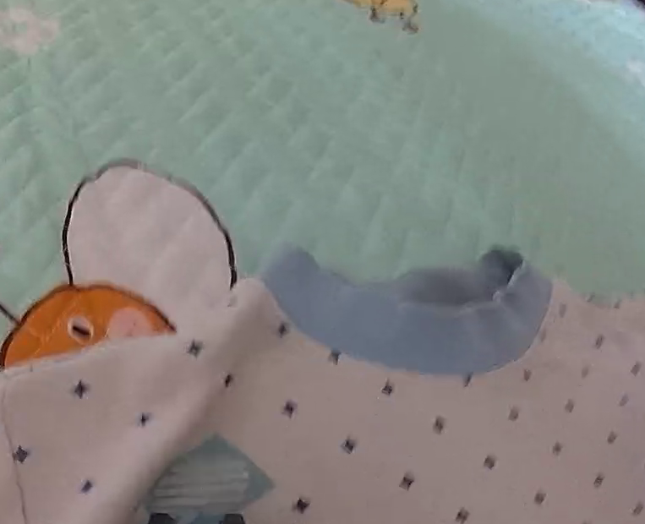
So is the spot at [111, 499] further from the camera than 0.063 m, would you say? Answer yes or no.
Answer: Yes.
